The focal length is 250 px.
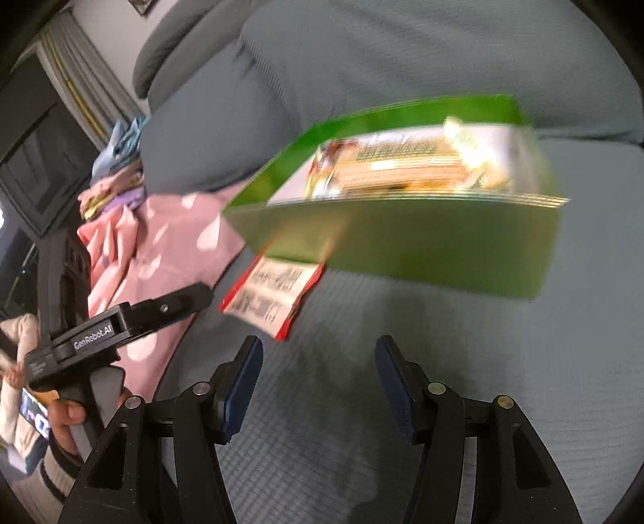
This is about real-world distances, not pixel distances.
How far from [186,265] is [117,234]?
0.42m

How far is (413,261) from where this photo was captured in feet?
0.45

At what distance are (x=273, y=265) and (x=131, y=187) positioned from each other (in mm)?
855

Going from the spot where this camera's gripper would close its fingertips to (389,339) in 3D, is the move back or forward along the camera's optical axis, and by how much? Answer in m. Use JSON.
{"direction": "back", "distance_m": 0.028}

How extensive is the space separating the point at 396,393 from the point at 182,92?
0.72 m

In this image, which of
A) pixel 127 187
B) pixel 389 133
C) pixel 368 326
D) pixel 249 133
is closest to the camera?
pixel 368 326

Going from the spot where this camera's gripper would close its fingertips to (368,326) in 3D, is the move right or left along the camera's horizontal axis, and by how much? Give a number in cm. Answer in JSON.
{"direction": "right", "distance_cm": 2.9}

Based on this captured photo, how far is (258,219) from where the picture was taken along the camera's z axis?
18.6 centimetres

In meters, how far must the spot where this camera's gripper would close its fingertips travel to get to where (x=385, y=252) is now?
0.06

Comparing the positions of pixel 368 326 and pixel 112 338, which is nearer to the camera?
pixel 112 338

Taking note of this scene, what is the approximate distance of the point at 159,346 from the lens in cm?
25.8

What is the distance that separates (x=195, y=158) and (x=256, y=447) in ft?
1.81

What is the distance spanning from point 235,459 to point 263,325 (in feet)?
0.34

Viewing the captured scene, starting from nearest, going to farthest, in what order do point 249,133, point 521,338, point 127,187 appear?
point 521,338
point 249,133
point 127,187

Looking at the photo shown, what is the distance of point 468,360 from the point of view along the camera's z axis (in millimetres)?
105

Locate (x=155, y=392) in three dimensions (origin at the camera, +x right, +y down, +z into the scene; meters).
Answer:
(-0.190, 0.136, 0.220)

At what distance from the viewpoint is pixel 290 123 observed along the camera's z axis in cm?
38.2

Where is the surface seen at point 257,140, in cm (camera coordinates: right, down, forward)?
(-11.2, -24.4, 39.5)

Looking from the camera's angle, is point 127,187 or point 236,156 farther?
point 127,187

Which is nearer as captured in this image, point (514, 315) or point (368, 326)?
point (514, 315)

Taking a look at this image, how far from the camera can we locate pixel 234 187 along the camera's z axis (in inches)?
17.59

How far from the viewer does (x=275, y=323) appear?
178 mm

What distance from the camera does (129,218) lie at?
0.58 metres

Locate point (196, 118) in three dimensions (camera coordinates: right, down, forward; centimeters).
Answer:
(-27.0, -34.5, 41.7)

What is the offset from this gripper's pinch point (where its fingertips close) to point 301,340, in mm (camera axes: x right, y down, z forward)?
(-13, 8, 35)

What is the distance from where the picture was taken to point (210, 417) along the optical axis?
6.3 centimetres
